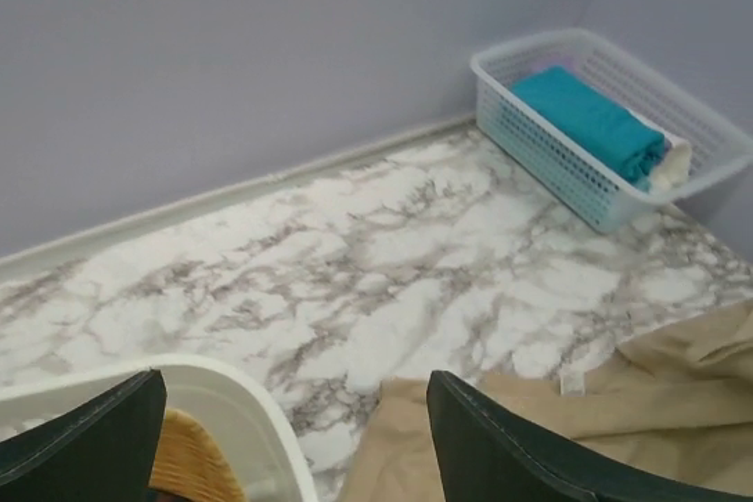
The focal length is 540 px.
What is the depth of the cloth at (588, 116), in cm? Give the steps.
Real span: about 20.8 cm
Edges: (532, 75), (655, 165)
Span in pixels = sqrt((655 - 532)^2 + (165 - 75)^2) = 152 px
Depth = focal length * real span / span in pixels = 540 * 20.8 / 152 = 73.9 cm
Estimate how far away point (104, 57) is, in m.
0.533
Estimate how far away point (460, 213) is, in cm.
75.2
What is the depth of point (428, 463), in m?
0.542
